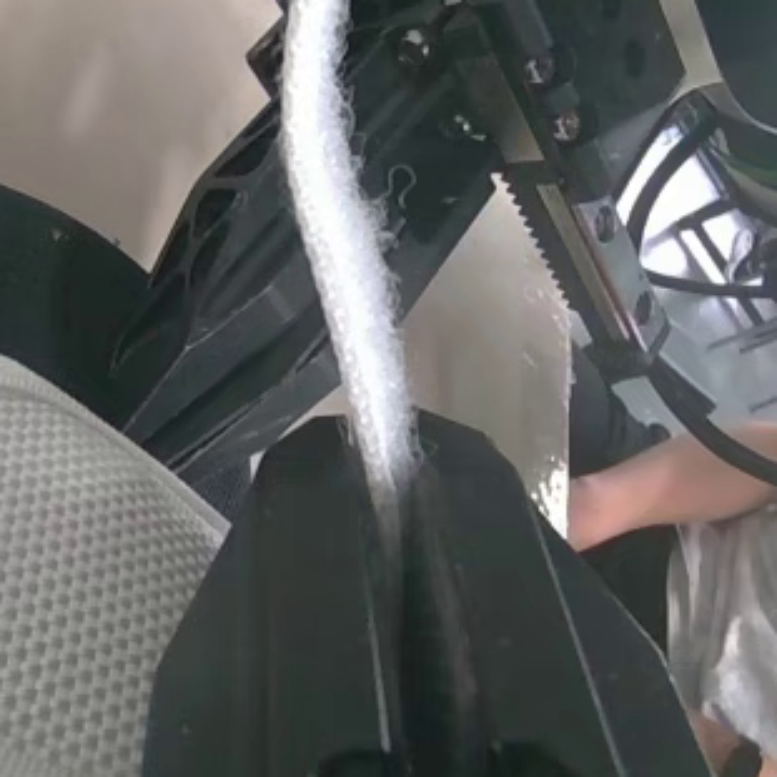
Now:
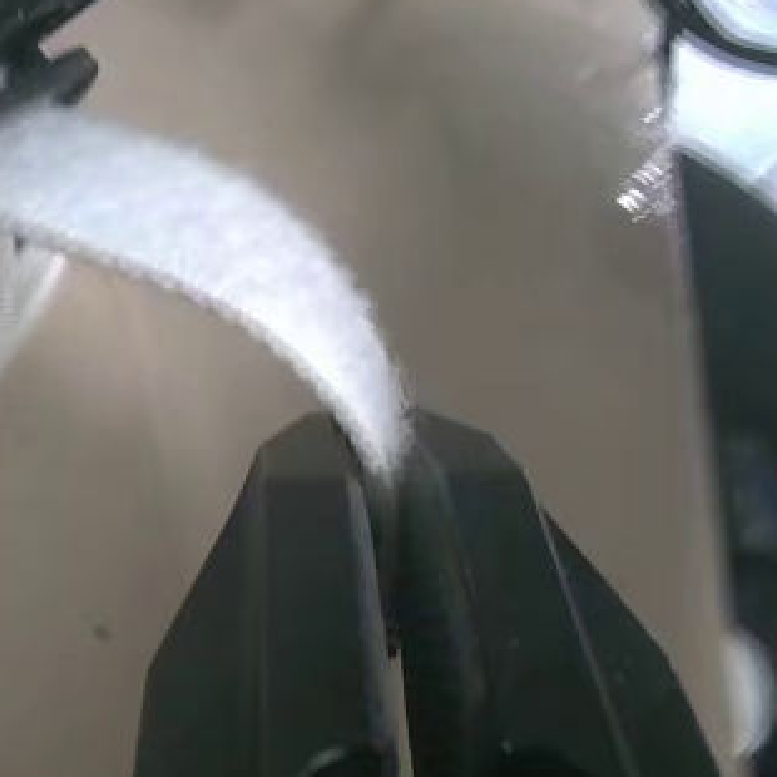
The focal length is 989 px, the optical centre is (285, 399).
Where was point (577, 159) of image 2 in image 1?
[521, 393]
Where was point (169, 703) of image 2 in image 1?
on the gripper
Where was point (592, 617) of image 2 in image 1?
on the gripper
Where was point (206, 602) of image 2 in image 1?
on the gripper
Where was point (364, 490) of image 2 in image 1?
on the gripper
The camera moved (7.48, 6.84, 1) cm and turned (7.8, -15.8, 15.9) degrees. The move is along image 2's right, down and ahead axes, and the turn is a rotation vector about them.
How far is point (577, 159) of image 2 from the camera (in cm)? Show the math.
Same point in image 1: (521, 393)
Lens distortion: small
Without the rotation = (521, 393) rotated by (-7.8, 15.8, -15.9) degrees = (844, 421)
Parallax in x = 844 − 577 = 267 px
Pixels from centre = 844 − 285 = 559 px
Depth = (focal length × move right − pixels from centre × move ahead) / parallax = (989 × 7.48 − 559 × 1) / 267 = (7397.72 − 559) / 267 = 6838.72 / 267 = 25.6 cm
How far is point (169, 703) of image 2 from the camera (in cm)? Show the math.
Same point in image 1: it moves with the camera, so can't triangulate
Depth ≈ 6.3 cm
